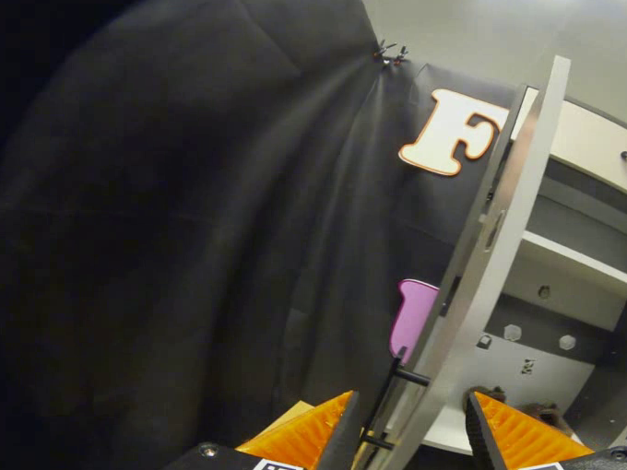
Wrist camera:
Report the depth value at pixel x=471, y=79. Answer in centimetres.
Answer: approximately 73.2 centimetres
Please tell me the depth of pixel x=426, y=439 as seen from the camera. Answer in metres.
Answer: approximately 0.380 metres
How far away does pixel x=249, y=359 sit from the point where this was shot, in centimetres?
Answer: approximately 67.2 centimetres
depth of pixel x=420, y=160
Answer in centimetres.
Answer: approximately 74.0 centimetres
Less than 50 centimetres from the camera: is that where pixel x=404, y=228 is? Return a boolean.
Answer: false
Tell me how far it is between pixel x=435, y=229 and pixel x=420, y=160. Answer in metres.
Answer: approximately 0.222 metres
